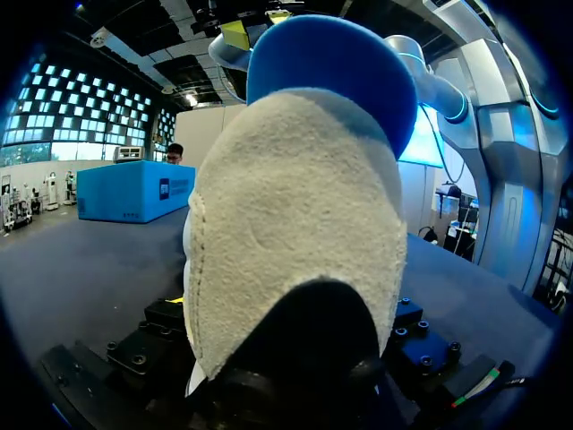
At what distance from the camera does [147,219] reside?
34.8 cm

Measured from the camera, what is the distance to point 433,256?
0.839ft

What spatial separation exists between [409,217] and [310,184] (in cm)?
282.9

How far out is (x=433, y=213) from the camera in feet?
7.278

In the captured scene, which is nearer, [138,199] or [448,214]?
[138,199]

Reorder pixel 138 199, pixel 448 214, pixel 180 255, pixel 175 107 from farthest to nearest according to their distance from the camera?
1. pixel 175 107
2. pixel 448 214
3. pixel 138 199
4. pixel 180 255

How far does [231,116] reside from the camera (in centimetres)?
221.2

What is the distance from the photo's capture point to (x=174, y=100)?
15.622 feet

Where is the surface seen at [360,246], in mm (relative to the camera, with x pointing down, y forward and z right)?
(7, 45, 19)

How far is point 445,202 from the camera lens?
2.050m

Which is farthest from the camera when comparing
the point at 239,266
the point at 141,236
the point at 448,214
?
the point at 448,214

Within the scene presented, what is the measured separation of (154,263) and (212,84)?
603.0 centimetres

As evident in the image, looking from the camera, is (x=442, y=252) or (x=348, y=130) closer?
(x=348, y=130)

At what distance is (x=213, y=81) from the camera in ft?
13.309

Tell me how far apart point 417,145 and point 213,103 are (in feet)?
19.527

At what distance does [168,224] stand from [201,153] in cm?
229.7

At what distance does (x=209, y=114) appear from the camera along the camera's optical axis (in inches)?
85.41

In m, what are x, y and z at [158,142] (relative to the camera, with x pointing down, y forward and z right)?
(-2.418, 4.651, -4.012)

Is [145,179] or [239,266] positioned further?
[145,179]

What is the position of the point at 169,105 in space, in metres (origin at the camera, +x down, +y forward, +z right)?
(-3.926, 4.743, -3.965)

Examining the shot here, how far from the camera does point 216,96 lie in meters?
4.871

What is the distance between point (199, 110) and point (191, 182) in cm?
223.1

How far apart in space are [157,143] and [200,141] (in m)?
3.959
